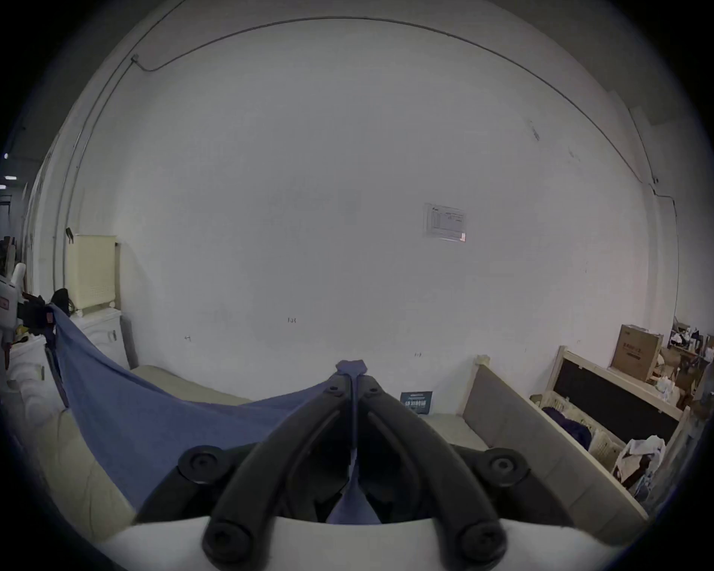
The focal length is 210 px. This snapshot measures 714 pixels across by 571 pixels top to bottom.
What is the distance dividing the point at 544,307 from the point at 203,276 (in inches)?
75.61

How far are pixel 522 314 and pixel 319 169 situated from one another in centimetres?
129.1

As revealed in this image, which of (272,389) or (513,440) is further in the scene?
(272,389)

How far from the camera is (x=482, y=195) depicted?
35.05 inches

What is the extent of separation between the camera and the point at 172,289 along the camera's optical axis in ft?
3.036

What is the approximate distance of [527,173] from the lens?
2.865 ft

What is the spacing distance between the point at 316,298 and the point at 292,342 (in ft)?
0.797

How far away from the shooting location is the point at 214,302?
934mm

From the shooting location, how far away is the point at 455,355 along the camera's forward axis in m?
0.963

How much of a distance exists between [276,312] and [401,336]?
0.587 metres

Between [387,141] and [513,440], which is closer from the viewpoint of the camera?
[513,440]

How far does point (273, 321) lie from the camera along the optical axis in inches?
37.09

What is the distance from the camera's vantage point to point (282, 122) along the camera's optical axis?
2.792 ft

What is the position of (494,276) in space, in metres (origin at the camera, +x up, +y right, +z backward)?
(0.046, 0.692, -0.928)

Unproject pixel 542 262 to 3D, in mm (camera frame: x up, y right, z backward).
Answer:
(136, 1070, -921)

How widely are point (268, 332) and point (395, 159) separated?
3.321ft

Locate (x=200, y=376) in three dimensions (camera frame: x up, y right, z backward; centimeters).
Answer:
(-53.6, -92.8, -96.8)

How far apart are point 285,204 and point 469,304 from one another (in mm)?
987

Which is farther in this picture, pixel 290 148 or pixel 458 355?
pixel 458 355

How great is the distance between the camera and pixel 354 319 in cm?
94.3

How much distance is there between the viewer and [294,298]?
36.74 inches
